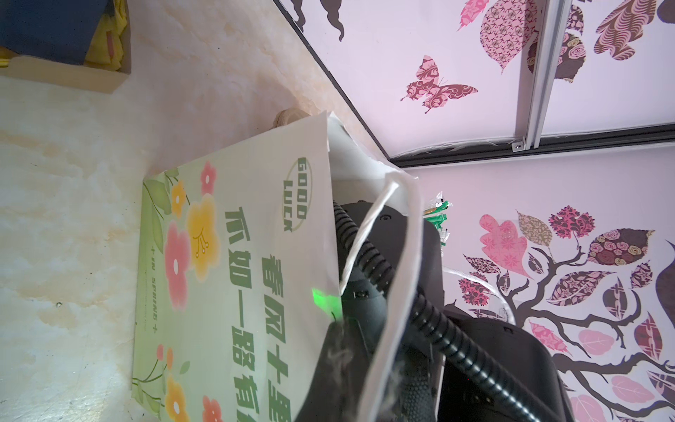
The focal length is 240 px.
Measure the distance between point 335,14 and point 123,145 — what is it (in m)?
0.434

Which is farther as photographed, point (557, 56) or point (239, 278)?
point (557, 56)

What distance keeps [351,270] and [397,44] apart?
0.562 m

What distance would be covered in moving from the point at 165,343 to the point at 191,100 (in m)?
0.255

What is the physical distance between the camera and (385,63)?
22.18 inches

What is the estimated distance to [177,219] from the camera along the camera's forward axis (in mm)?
190

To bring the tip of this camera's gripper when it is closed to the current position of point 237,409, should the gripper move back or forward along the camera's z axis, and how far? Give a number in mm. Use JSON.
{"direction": "forward", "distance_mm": 37}

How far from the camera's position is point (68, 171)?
210 millimetres

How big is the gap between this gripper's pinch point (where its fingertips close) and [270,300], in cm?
4.0

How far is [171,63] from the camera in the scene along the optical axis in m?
0.280

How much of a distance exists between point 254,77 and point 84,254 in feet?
0.974

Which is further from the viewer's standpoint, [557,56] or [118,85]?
[557,56]

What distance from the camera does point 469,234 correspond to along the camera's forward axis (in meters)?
0.724

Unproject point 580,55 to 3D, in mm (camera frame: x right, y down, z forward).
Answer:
(472, -268, 464)

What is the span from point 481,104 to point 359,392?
0.743m

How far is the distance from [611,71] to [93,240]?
0.873 meters

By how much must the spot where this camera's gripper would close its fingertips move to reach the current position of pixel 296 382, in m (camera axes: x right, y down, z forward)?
(-0.019, 0.022, 0.007)

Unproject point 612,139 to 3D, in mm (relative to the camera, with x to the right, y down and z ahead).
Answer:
(701, -147, 609)

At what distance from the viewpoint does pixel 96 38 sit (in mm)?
199

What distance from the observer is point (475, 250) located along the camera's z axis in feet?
2.308

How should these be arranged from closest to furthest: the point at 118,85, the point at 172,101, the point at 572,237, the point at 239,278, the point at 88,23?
the point at 239,278, the point at 88,23, the point at 118,85, the point at 172,101, the point at 572,237

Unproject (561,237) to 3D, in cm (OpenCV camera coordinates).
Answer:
(57.4, 8.9, 61.3)

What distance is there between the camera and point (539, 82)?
1.620 feet

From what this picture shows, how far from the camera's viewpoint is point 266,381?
0.115 meters

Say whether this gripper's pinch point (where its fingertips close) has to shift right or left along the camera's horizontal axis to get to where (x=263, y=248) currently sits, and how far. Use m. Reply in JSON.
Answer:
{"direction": "left", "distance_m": 0.039}

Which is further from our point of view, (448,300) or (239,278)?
(448,300)

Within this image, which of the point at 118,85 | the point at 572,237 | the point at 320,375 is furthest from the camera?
the point at 572,237
